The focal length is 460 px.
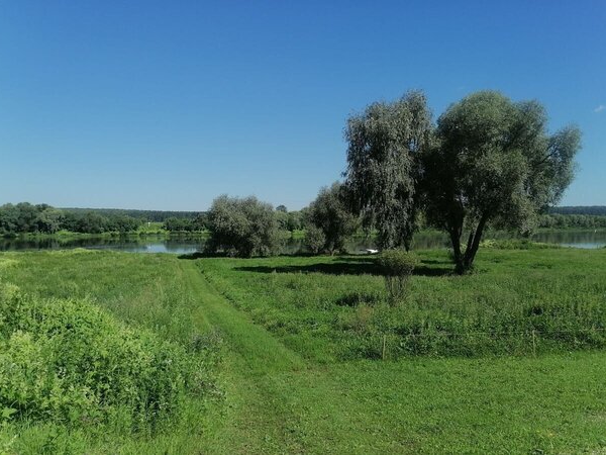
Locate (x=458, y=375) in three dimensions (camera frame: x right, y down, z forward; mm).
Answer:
(4793, 4575, 14130)

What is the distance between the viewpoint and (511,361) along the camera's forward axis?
15.6 m

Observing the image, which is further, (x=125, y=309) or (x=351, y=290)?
(x=351, y=290)

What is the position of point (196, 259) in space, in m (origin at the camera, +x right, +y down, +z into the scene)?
(-13.94, 4.17, 59.66)

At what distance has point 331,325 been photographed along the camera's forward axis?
1890cm

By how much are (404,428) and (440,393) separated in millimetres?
2555

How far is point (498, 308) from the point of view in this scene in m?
19.5

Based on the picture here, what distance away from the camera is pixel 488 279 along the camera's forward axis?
30319 mm

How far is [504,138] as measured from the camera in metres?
36.3

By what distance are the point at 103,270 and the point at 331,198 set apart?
36.2 m

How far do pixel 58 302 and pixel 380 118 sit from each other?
28658 millimetres

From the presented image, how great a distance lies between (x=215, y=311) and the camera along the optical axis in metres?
24.1

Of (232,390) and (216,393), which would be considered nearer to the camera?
(216,393)

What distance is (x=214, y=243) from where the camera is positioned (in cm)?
7156

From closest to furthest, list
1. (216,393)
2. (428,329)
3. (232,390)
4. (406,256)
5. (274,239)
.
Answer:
(216,393) < (232,390) < (428,329) < (406,256) < (274,239)

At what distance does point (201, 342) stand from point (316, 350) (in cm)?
446

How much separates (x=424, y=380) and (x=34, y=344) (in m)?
10.4

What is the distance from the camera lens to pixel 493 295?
21743 mm

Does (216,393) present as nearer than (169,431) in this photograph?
No

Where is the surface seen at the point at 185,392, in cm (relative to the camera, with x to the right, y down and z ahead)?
(-260, 365, 1007)

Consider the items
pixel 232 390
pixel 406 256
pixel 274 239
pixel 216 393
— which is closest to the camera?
pixel 216 393

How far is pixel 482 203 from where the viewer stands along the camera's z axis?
115ft

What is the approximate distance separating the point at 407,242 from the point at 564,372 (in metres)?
26.2
